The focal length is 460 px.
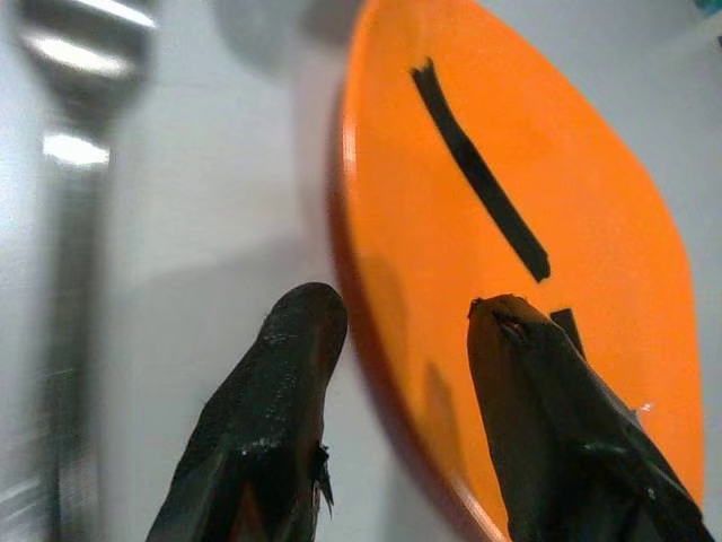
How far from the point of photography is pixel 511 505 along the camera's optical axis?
2.96 inches

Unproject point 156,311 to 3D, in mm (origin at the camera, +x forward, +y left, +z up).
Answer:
(97, 45, -9)

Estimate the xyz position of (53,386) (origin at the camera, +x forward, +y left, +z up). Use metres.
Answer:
(0.081, 0.056, -0.021)

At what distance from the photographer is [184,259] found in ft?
0.342

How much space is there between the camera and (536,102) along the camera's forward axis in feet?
0.686

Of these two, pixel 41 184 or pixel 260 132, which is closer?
pixel 41 184

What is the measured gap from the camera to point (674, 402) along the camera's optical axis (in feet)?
0.646

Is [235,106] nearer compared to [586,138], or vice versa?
[235,106]

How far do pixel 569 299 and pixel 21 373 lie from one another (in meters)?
0.187

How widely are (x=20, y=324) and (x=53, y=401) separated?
0.59 inches

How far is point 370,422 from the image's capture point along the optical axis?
4.80 inches

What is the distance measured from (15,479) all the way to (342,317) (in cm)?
6.1

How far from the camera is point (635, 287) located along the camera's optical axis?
0.219m

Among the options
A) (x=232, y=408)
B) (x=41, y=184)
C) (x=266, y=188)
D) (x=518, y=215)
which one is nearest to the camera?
(x=232, y=408)

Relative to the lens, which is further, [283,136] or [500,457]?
[283,136]

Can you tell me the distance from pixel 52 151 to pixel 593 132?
22.7cm

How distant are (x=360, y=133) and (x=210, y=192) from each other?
42 millimetres

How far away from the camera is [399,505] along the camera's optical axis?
0.393 feet

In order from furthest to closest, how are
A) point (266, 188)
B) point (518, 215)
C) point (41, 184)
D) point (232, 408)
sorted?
point (518, 215) → point (266, 188) → point (41, 184) → point (232, 408)

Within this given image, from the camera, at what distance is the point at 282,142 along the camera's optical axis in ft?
0.424

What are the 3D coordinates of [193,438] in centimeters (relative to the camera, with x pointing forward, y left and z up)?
(6.2, 2.4, -2.3)

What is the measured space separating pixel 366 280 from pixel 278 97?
65 millimetres

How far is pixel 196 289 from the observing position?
104 millimetres
